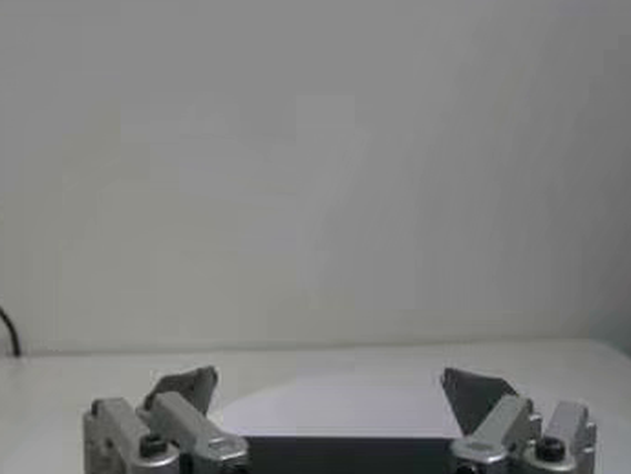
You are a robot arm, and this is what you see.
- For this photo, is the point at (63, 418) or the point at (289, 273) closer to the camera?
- the point at (63, 418)
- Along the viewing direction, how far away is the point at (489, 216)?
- 67.3 centimeters
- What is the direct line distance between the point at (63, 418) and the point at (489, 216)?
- 47.9 centimeters
